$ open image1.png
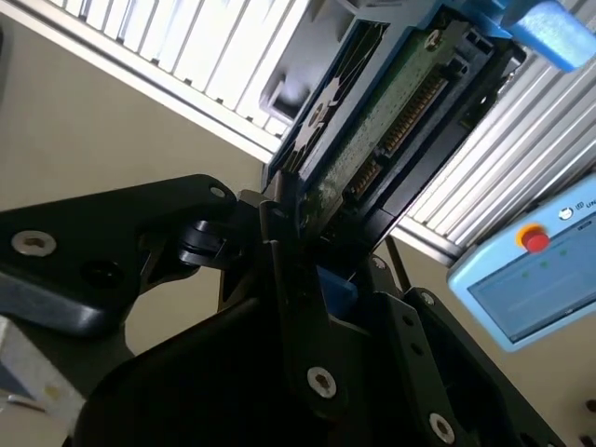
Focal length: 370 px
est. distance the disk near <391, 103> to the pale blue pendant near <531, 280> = 52.5 centimetres.
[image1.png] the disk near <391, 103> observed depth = 11.8 centimetres.
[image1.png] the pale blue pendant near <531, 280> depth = 52.5 centimetres.
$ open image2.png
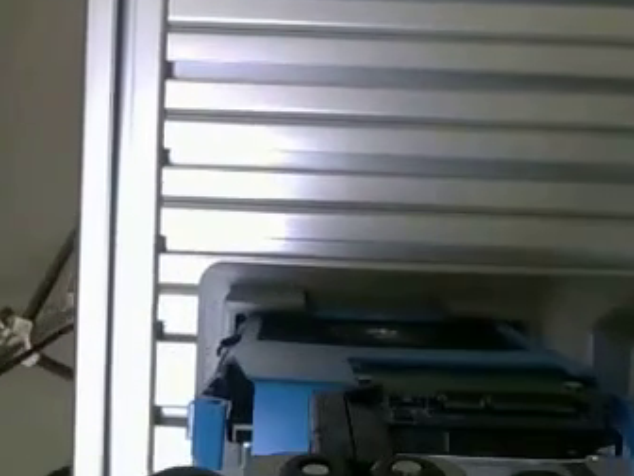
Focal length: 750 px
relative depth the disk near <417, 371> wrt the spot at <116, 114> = -11.5 centimetres.
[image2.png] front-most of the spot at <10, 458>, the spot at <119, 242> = The spot at <119, 242>.
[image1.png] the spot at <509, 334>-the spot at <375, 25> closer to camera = The spot at <375, 25>.
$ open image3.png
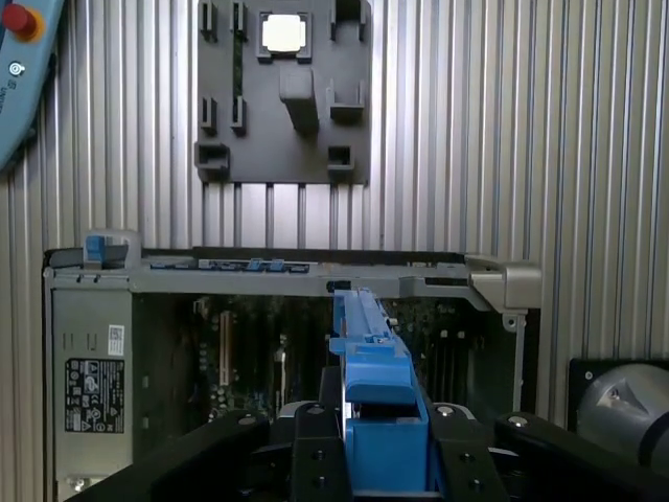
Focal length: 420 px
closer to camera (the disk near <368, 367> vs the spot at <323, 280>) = The disk near <368, 367>.
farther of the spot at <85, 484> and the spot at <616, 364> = The spot at <616, 364>.
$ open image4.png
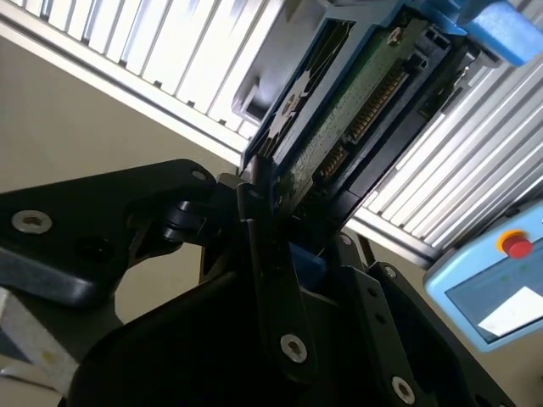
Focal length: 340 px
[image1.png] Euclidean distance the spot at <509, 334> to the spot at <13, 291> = 66.1 centimetres.
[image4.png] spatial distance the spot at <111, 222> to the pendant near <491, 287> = 54.1 centimetres.
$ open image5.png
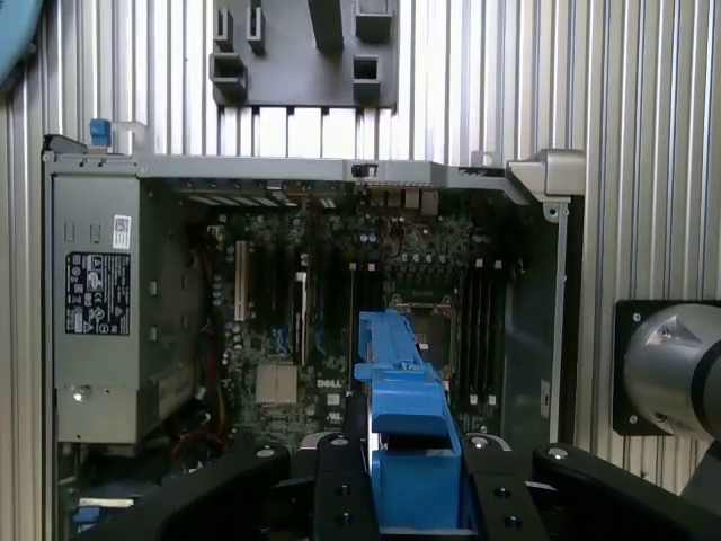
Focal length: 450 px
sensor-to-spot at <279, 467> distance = 10.9 centimetres.
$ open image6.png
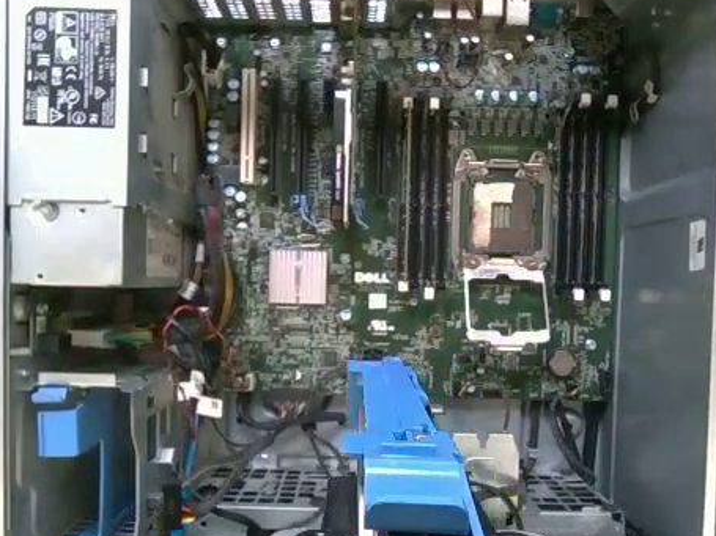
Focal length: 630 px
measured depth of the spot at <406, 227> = 49.3 centimetres.
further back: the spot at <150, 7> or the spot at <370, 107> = The spot at <370, 107>.
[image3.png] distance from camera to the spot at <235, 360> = 48.8 centimetres.
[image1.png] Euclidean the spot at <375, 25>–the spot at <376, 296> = 12.1 centimetres.
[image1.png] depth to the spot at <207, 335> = 7.4 centimetres.
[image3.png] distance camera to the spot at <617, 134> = 50.7 centimetres.
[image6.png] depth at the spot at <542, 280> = 48.0 centimetres.
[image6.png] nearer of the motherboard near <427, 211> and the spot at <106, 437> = The spot at <106, 437>.
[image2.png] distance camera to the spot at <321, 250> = 34.2 centimetres.
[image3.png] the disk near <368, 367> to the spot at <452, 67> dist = 49.1 centimetres.
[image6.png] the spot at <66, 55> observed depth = 34.7 centimetres.
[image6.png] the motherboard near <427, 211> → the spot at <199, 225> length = 17.9 centimetres.
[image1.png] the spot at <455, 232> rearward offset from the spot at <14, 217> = 45.1 centimetres.
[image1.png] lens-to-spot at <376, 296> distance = 10.5 centimetres.
